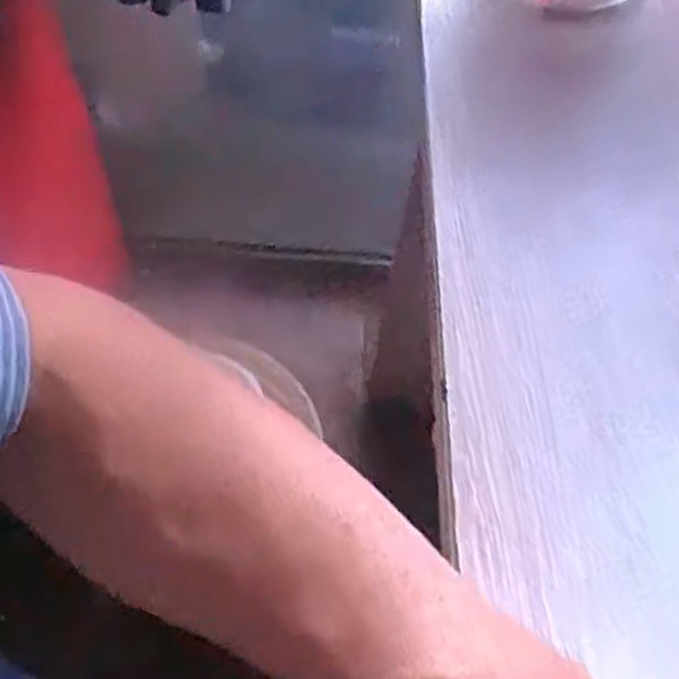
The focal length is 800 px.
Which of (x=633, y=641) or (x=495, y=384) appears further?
(x=495, y=384)

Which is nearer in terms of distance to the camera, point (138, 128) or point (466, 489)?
point (466, 489)

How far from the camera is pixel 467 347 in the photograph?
37.1 centimetres

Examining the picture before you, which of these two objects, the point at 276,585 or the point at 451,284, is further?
the point at 451,284

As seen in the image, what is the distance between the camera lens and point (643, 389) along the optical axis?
370 millimetres

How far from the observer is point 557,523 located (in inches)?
13.45

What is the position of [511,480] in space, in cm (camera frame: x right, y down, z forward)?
(7.1, 5.7, 34.8)

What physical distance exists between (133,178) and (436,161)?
3.601 ft

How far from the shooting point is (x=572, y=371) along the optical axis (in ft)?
1.228

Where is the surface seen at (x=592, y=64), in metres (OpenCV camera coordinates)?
(0.151, -0.165, 0.471)

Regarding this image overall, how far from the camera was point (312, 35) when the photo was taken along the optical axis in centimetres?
112.3

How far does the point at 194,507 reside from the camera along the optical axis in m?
0.257

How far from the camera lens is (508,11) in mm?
477

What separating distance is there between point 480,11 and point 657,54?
10.7cm

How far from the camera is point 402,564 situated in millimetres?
269

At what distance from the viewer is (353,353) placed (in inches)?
51.28

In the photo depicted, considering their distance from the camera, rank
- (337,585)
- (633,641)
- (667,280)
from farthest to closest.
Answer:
(667,280), (633,641), (337,585)

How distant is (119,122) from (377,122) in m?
0.425

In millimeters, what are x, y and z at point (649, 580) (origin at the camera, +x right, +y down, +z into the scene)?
(119, 92, 333)

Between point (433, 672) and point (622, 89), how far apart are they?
0.347m

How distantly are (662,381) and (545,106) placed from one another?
6.90 inches

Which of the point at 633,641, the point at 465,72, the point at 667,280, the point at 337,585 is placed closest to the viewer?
the point at 337,585

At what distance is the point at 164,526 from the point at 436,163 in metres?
0.236
